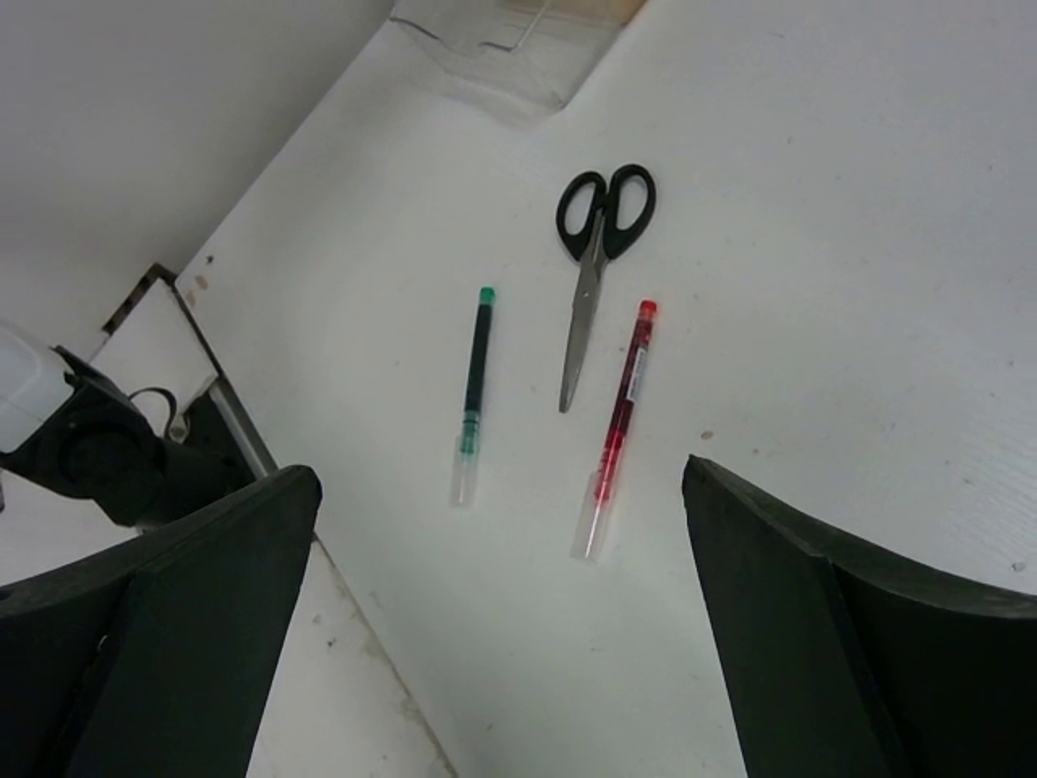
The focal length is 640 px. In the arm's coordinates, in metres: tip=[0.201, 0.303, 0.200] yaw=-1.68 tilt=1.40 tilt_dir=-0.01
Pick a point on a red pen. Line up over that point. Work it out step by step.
Red pen: pixel (603, 482)
Where the gripper would land: (704, 600)
Error right in the image ≈ -0.041 m
Error up in the image ≈ 0.062 m
Image right, in the arm's axes = (cos(yaw), sin(yaw)) = (cos(-1.68), sin(-1.68)) = (-0.109, -0.994)
Image up, in the arm's axes = (-sin(yaw), cos(yaw)) = (0.994, -0.109)
Move = error right * image right + error up * image up = -0.041 * (-0.109, -0.994) + 0.062 * (0.994, -0.109) = (0.066, 0.034) m
Target = tip + move = (0.201, 0.303) + (0.066, 0.034) = (0.267, 0.337) m
Distance to move = sqrt(0.066^2 + 0.034^2) = 0.074 m
Lined up to begin with (within 0.02 m)? 0.074 >= 0.02, so no
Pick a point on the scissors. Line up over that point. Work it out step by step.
Scissors: pixel (600, 243)
Where the gripper would land: (704, 600)
Error right in the image ≈ -0.029 m
Error up in the image ≈ 0.206 m
Image right, in the arm's axes = (cos(yaw), sin(yaw)) = (cos(-1.68), sin(-1.68)) = (-0.109, -0.994)
Image up, in the arm's axes = (-sin(yaw), cos(yaw)) = (0.994, -0.109)
Move = error right * image right + error up * image up = -0.029 * (-0.109, -0.994) + 0.206 * (0.994, -0.109) = (0.208, 0.006) m
Target = tip + move = (0.201, 0.303) + (0.208, 0.006) = (0.409, 0.309) m
Distance to move = sqrt(0.208^2 + 0.006^2) = 0.208 m
Lined up to begin with (within 0.02 m)? 0.208 >= 0.02, so no
